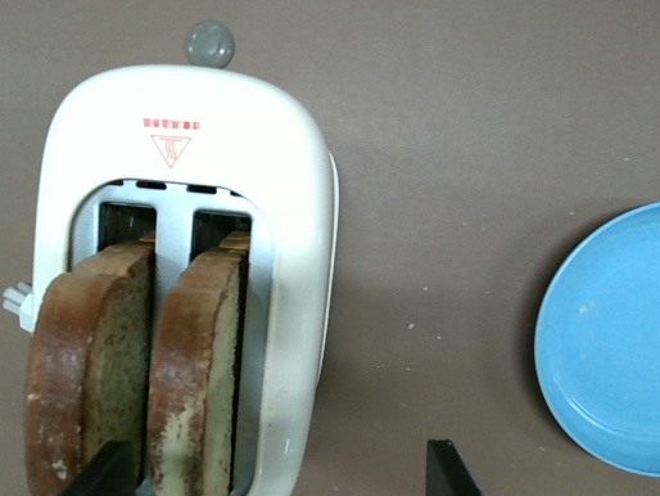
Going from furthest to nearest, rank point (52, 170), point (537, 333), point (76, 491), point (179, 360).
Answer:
point (537, 333) > point (52, 170) > point (179, 360) > point (76, 491)

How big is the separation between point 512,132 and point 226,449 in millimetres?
287

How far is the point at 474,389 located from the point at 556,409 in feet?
0.187

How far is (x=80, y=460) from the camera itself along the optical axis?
0.158 m

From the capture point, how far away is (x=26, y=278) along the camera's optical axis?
372 millimetres

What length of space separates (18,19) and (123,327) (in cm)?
29.6

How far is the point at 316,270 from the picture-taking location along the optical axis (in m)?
0.218

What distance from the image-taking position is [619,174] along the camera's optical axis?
14.28 inches

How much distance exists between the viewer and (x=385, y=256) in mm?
369

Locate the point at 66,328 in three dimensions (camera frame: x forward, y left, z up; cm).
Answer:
(15.8, 8.6, -2.6)

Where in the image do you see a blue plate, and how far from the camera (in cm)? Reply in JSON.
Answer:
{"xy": [642, 333], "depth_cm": 36.4}

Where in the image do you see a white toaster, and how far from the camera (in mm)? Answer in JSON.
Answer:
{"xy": [294, 231], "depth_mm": 211}

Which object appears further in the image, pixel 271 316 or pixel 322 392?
pixel 322 392

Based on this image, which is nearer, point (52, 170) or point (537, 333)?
point (52, 170)

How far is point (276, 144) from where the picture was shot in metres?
0.206

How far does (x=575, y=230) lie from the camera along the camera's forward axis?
1.202 ft

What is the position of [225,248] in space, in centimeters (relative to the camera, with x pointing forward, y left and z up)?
(21.9, 4.6, 0.0)

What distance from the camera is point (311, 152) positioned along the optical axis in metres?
0.212

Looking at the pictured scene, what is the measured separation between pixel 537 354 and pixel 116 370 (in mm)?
280
